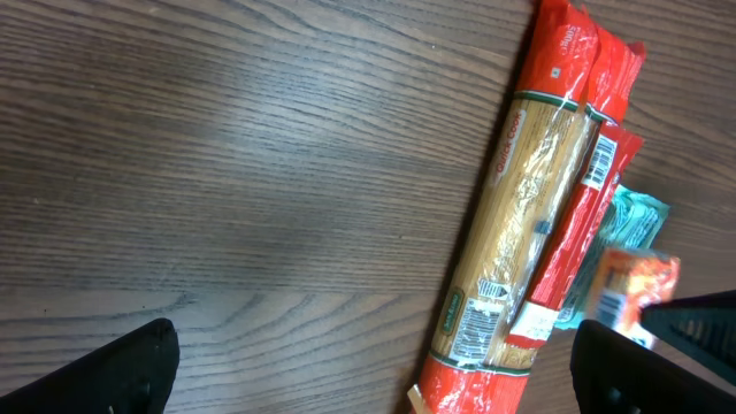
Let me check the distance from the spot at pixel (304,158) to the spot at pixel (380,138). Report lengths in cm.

Approx. 4.7 cm

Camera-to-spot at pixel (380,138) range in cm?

Approx. 22.2 cm

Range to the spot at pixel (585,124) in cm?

Approx. 23.1 cm

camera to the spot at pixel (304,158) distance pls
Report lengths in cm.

Approx. 20.8 cm

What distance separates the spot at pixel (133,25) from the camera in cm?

Approx. 16.7 cm

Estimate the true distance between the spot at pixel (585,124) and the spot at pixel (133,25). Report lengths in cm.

Approx. 25.2 cm

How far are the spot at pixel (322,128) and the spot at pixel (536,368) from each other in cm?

Approx. 27.7 cm

